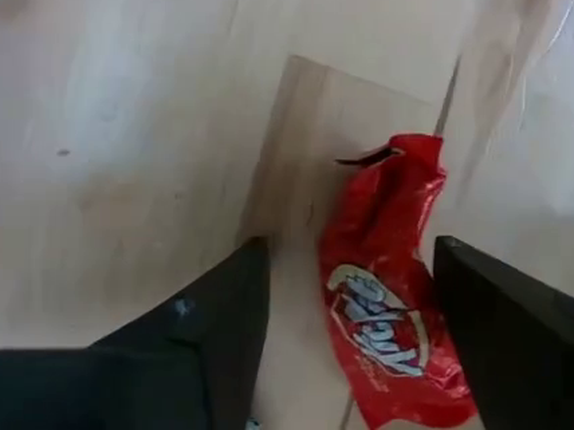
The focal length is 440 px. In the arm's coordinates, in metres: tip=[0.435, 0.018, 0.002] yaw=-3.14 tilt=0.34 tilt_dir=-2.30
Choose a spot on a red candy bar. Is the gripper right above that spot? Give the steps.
Red candy bar: at (385, 311)
Going straight down, the gripper lands at: (363, 260)
Offset right in the image: about 0.000 m
Offset up in the image: about -0.007 m
Image right, in the arm's axes = (cos(yaw), sin(yaw)) = (cos(-3.14), sin(-3.14)) = (-1.000, -0.002)
Image up, in the arm's axes = (-sin(yaw), cos(yaw)) = (0.002, -1.000)
Move = offset right * image right + offset up * image up = 0.000 * (-1.000, -0.002) + (-0.007) * (0.002, -1.000) = (0.000, 0.007) m
Goal = tip + move = (0.435, 0.018) + (0.000, 0.007) = (0.435, 0.025) m
Length of the move = sqrt(0.000^2 + 0.007^2) = 0.007 m
Lined up (within 0.02 m)? 0.007 < 0.02, so yes
